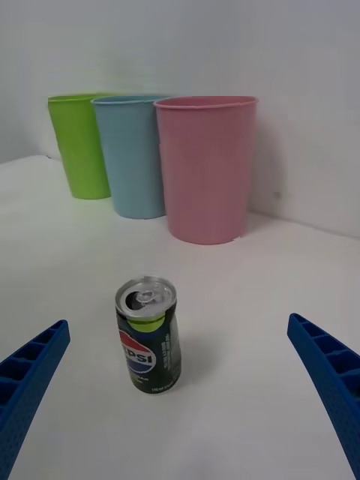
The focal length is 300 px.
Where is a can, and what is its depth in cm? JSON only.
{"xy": [148, 333], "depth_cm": 23.5}
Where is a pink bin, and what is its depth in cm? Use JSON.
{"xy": [205, 166], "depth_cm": 44.1}
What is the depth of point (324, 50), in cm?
42.3
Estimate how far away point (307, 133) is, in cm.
48.6
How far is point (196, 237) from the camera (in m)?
0.509
